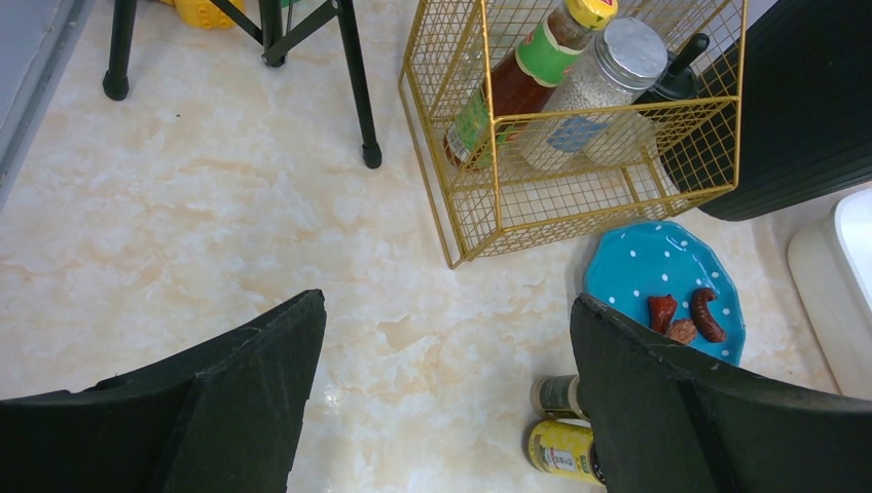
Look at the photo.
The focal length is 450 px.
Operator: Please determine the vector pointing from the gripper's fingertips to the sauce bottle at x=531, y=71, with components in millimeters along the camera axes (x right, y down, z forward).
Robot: 61, -142, 160
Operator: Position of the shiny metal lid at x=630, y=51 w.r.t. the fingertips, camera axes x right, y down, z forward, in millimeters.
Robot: 139, -163, 177
